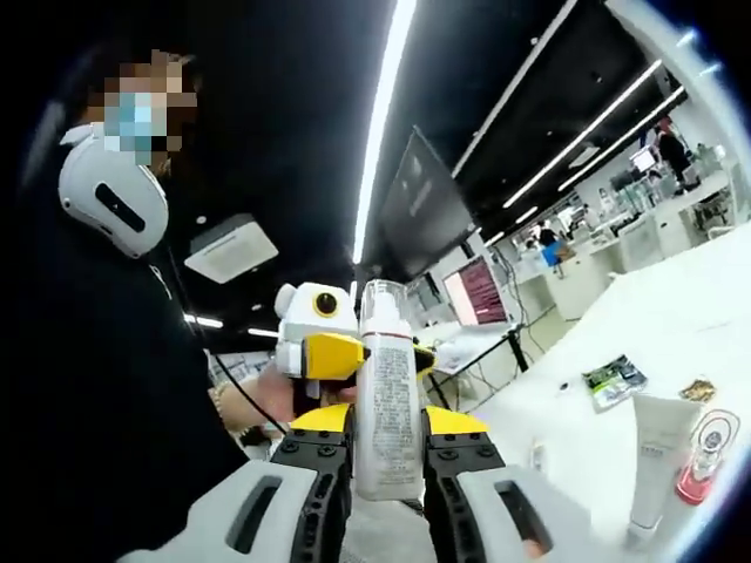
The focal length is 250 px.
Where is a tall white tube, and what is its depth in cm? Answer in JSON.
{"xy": [390, 433], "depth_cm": 9.2}
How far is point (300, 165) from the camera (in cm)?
222.7
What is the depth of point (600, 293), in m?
1.951
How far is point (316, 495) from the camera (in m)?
0.046
